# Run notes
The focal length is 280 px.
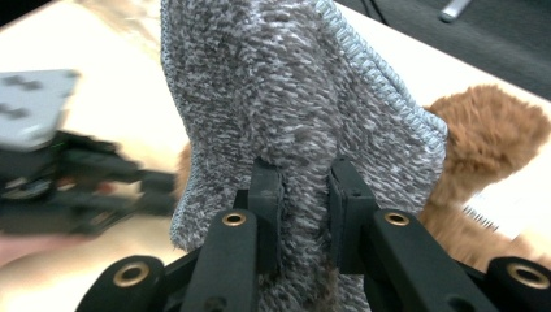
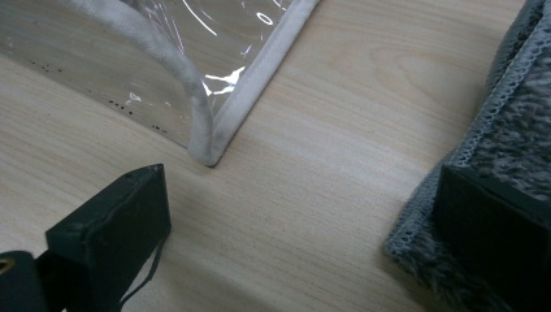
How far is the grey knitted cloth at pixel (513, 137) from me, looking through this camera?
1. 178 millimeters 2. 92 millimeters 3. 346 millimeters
2.
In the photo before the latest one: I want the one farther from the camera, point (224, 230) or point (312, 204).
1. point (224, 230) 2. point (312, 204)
2.
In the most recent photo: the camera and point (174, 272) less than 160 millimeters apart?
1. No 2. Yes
2.
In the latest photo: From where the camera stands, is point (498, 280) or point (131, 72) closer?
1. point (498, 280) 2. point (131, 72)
1.
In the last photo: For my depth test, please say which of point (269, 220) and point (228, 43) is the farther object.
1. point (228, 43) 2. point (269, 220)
1.
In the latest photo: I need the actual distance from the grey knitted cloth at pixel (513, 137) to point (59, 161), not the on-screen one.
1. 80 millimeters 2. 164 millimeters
2.
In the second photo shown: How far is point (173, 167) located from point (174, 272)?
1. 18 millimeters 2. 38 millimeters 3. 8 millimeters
2.
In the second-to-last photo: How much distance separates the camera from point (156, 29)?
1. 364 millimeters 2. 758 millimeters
1.
